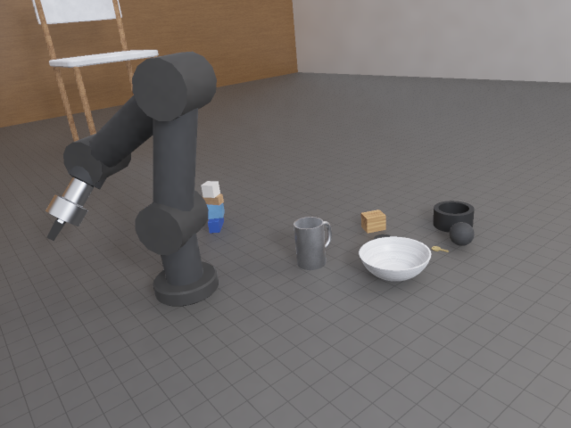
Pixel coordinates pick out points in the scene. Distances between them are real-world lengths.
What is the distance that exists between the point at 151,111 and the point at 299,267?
49.1cm

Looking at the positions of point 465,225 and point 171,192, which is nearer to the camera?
point 171,192

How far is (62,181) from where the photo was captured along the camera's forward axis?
1.926 meters

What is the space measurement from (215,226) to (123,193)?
593 millimetres

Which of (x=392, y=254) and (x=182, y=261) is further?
(x=392, y=254)

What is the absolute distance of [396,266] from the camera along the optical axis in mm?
1034

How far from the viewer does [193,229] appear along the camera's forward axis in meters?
0.947

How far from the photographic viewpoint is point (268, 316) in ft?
2.990

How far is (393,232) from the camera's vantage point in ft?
3.940

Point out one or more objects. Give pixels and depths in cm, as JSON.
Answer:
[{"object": "block", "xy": [211, 189], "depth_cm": 126.7}, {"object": "bowl", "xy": [394, 258], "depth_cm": 105.4}, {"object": "mug", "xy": [311, 242], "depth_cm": 103.2}]

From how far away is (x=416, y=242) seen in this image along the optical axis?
1.034m

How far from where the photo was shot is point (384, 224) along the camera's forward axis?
121.1 cm

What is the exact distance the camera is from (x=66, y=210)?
1074 mm

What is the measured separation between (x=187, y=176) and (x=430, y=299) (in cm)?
54.0

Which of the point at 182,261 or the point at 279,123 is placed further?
the point at 279,123

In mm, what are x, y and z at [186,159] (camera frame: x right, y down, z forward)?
(-189, -105, 874)

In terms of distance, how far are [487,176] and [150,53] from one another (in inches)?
65.43

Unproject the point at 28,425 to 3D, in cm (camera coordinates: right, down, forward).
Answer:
(-40.0, 32.9, 70.7)
